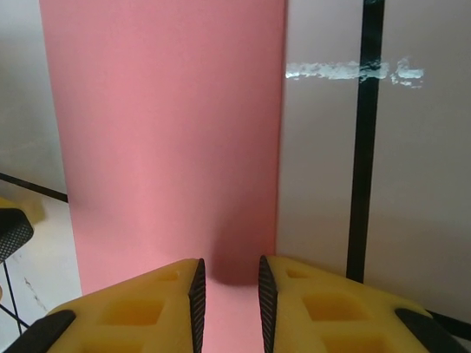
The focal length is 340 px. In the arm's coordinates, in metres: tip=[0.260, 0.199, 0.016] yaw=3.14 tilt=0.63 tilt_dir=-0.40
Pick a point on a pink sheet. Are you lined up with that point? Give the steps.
Pink sheet: at (165, 28)
Where the gripper would land if lowered vertically: (245, 263)
Error right in the picture ~ -0.023 m
Error up in the picture ~ 0.066 m
Picture right, in the arm's axes = (cos(yaw), sin(yaw)) = (cos(3.14), sin(3.14)) = (-1.000, 0.002)
Picture up, in the arm's axes = (-sin(yaw), cos(yaw)) = (-0.002, -1.000)
Move = error right * picture right + error up * picture up = -0.023 * (-1.000, 0.002) + 0.066 * (-0.002, -1.000) = (0.023, -0.066) m
Goal = tip + move = (0.260, 0.199) + (0.023, -0.066) = (0.283, 0.133) m
Distance to move = sqrt(0.023**2 + (-0.066)**2) = 0.070 m
Lined up (within 0.02 m)? 0.070 >= 0.02, so no
